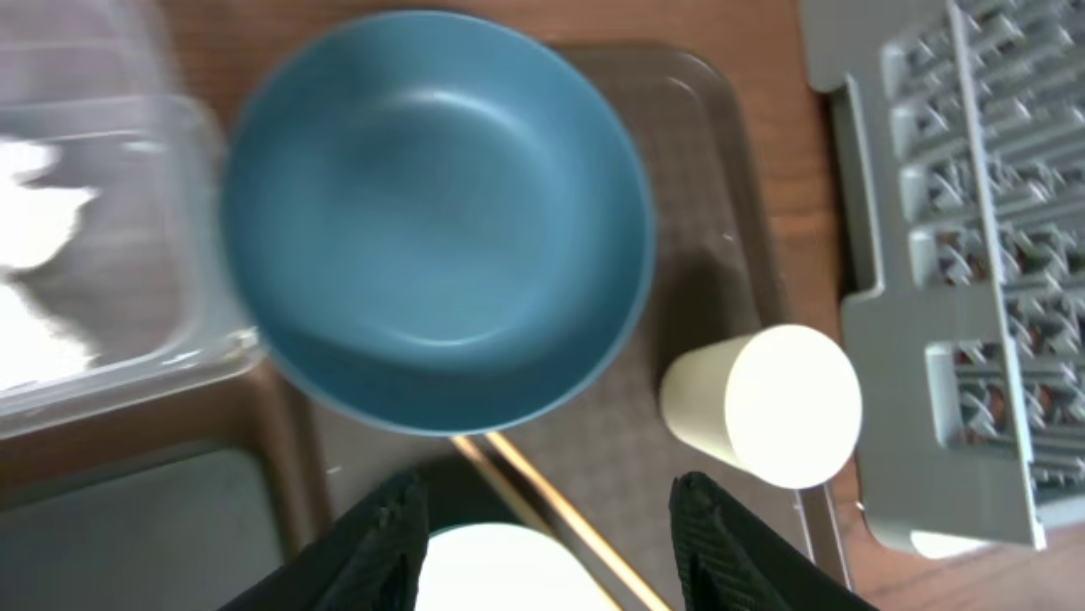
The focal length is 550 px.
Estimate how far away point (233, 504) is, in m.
0.255
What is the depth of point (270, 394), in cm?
26.5
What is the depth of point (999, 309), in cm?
28.9
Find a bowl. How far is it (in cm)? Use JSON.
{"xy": [438, 219], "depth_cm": 30.0}
